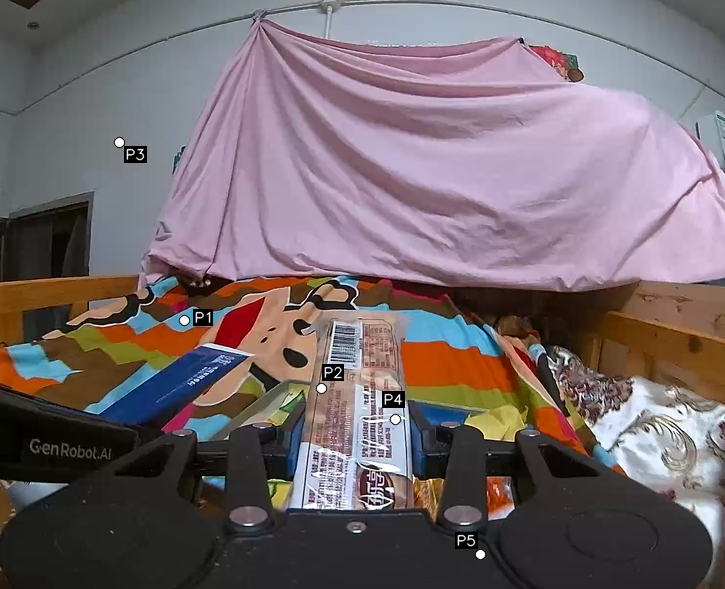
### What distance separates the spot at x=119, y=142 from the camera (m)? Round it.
about 1.19 m

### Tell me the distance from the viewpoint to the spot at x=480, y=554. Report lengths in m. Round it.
about 0.04 m

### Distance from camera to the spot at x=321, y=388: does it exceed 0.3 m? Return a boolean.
false

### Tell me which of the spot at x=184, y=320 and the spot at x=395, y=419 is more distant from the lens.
the spot at x=184, y=320

